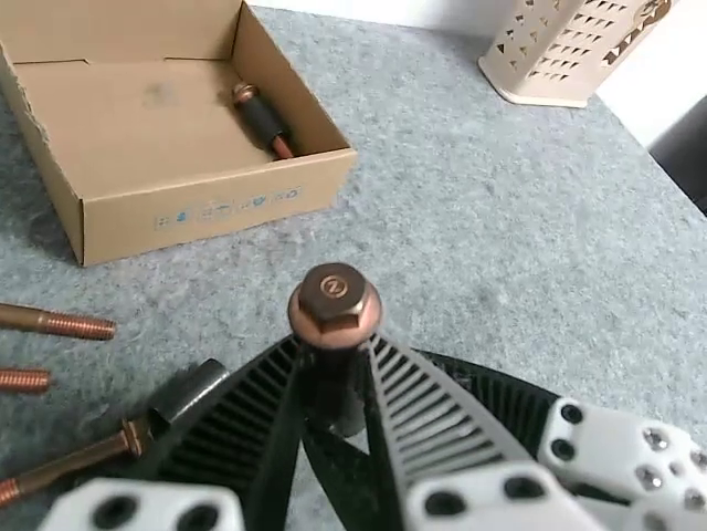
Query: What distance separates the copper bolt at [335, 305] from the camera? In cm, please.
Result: 10.9
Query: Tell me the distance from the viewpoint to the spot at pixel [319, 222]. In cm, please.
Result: 31.3
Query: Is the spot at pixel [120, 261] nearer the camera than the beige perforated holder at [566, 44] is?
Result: yes
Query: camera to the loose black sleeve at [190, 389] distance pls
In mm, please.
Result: 210
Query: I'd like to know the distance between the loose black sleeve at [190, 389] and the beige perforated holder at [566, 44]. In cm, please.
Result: 45.6
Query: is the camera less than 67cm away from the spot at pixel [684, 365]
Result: yes
